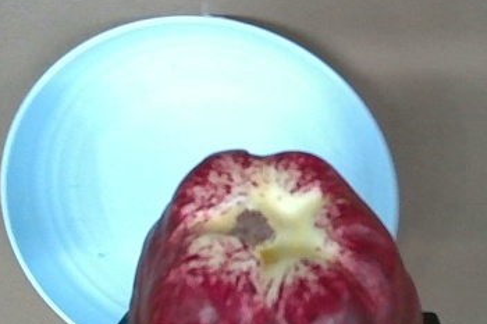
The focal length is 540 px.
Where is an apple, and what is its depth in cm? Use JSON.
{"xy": [274, 319], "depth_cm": 9.4}
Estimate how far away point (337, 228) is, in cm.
10.6
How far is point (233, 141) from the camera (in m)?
0.280
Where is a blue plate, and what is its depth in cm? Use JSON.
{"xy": [157, 93], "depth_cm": 27.1}
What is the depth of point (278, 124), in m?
0.277
